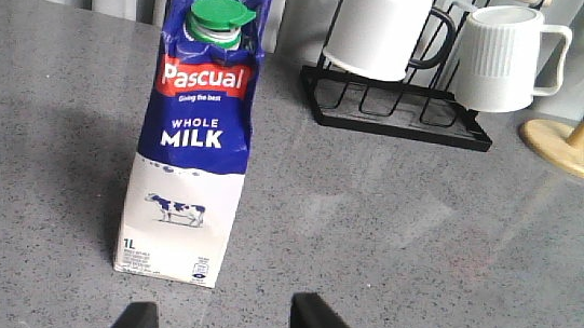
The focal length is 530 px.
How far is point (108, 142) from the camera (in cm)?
49.7
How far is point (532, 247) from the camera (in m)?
0.524
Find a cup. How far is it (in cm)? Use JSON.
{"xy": [385, 10], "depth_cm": 53.4}
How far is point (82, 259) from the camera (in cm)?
37.8
